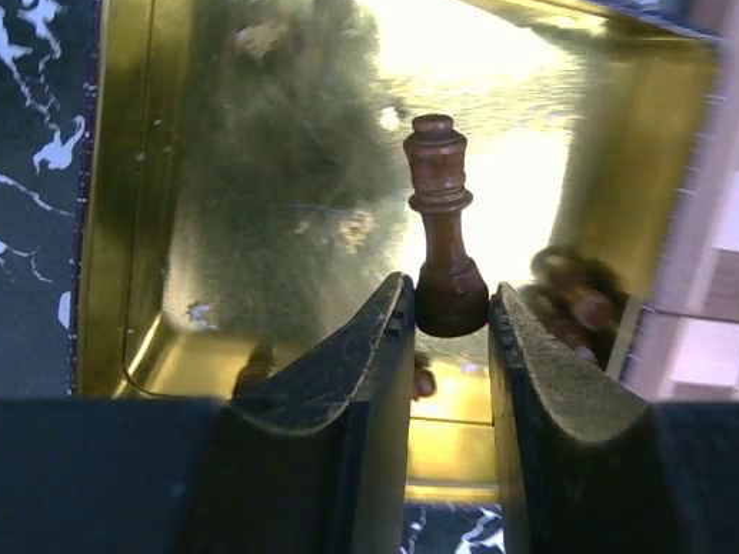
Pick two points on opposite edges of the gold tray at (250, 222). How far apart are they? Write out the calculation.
True size ~ 17.2 cm
Edges: (95, 145), (676, 189)
Apparent size = sqrt((676 - 95)**2 + (189 - 145)**2) = 583 px
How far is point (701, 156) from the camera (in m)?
0.219
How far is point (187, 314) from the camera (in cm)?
22.3
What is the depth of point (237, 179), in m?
0.213
